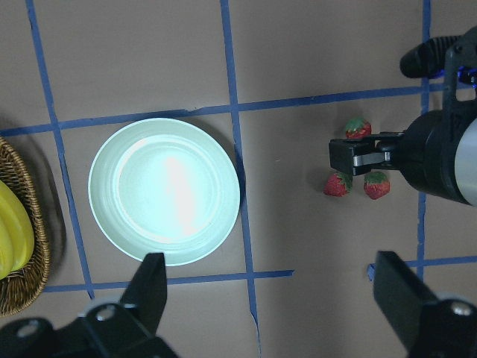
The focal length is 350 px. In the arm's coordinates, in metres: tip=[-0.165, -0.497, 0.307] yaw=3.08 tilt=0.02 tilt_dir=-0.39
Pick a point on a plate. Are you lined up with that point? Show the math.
Plate: at (165, 192)
Where the gripper would land: (262, 161)
Gap right in the image ≈ -0.130 m
Gap up in the image ≈ -0.039 m
Image right, in the arm's axes = (cos(yaw), sin(yaw)) = (cos(3.08), sin(3.08)) = (-0.998, 0.062)
Image up, in the arm's axes = (-sin(yaw), cos(yaw)) = (-0.062, -0.998)
Move = gap right · image right + gap up · image up = -0.130 · (-0.998, 0.062) + (-0.039) · (-0.062, -0.998) = (0.132, 0.031) m
New position = tip + move = (-0.165, -0.497) + (0.132, 0.031) = (-0.033, -0.466) m
Length of the move = √(0.132² + 0.031²) = 0.136 m
Lined up (within 0.02 m)? 0.136 ≥ 0.02, so no
